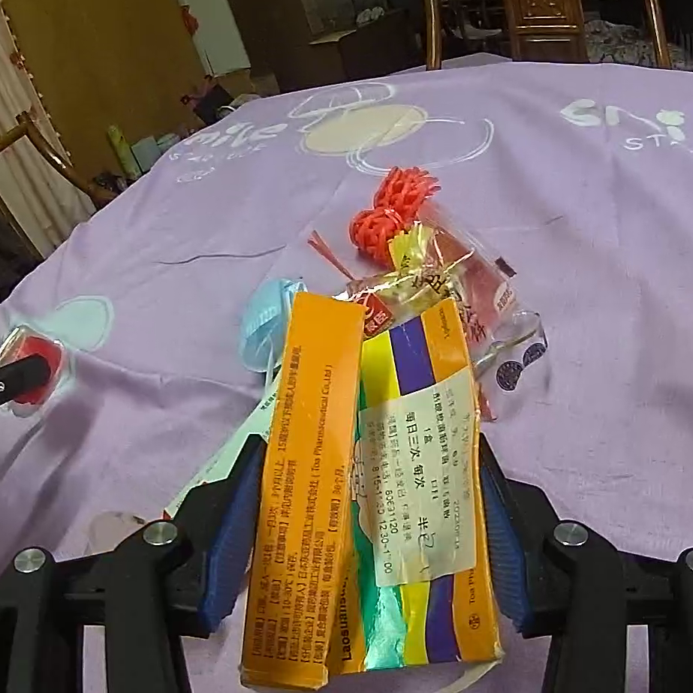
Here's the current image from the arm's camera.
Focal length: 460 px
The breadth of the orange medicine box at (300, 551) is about 21mm.
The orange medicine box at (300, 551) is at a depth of 94mm.
